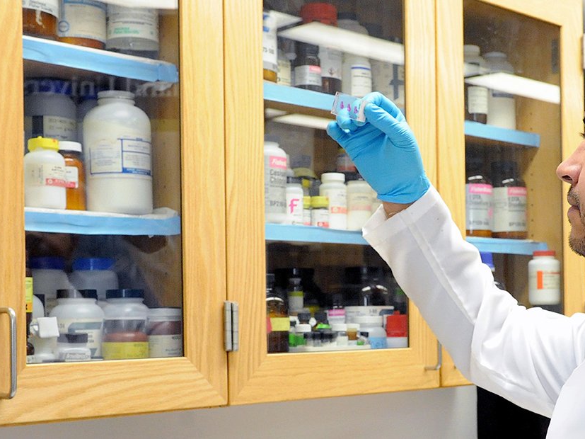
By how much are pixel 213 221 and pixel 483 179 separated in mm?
872

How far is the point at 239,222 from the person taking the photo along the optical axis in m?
1.63

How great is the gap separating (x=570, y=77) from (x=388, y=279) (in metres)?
0.78

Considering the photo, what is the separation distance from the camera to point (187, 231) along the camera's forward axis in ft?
5.04

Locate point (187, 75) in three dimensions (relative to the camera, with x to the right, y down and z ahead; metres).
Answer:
(-0.18, -0.25, 1.54)

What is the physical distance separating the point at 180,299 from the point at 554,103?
1.27 meters

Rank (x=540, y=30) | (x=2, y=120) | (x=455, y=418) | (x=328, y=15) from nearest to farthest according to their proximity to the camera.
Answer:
1. (x=2, y=120)
2. (x=328, y=15)
3. (x=540, y=30)
4. (x=455, y=418)

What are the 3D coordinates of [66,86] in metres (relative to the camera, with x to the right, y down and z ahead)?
(-0.37, -0.22, 1.47)

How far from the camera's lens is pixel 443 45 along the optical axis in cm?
204

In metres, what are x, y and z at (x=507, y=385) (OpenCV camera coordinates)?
(0.42, 0.33, 1.82)

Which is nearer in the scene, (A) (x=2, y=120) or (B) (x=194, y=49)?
(A) (x=2, y=120)

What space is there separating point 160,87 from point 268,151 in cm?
27

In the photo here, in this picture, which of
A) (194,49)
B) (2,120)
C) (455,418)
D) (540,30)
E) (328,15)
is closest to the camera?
(2,120)

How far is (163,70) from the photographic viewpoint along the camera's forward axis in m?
1.56

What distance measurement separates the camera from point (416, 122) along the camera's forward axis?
1.96 meters

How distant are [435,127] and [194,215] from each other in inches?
27.2

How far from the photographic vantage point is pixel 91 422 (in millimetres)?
1952

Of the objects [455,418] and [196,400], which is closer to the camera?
[196,400]

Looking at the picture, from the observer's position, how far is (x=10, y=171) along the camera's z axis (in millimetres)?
1324

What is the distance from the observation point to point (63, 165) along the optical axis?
147cm

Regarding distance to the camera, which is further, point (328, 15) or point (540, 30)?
point (540, 30)

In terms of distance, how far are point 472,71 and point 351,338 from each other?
2.37 feet

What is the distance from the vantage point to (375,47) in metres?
1.97
